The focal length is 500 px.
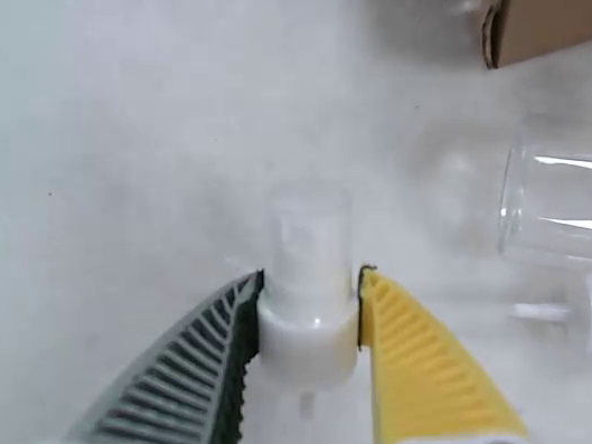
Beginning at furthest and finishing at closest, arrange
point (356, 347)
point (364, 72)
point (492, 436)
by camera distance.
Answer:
point (364, 72)
point (356, 347)
point (492, 436)

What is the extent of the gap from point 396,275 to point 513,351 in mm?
43

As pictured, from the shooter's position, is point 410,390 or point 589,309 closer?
point 410,390

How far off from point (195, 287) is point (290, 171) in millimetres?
57

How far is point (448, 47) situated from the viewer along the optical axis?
176mm

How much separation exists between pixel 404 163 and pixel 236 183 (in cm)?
6.4

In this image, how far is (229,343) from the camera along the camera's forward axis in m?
0.106

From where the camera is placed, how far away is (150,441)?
0.082m

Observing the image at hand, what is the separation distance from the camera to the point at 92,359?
0.666ft

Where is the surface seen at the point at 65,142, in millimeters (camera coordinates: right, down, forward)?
(-98, -34, 219)

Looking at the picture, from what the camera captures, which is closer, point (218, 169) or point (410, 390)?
point (410, 390)

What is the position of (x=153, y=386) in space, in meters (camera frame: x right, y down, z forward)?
(-0.026, 0.030, 0.094)

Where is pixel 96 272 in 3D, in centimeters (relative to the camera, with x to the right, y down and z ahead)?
(-8.0, 2.0, 20.7)

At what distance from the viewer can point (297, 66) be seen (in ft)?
0.630

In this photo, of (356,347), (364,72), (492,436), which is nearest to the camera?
(492,436)

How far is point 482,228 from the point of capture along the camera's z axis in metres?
0.166

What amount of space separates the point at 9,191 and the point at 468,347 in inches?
7.75

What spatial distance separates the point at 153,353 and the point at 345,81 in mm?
124

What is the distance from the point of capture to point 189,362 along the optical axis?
101 millimetres

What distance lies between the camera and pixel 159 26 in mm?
211

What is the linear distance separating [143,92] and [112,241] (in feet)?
0.204

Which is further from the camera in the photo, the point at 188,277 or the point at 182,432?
the point at 188,277

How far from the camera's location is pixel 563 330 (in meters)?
0.157
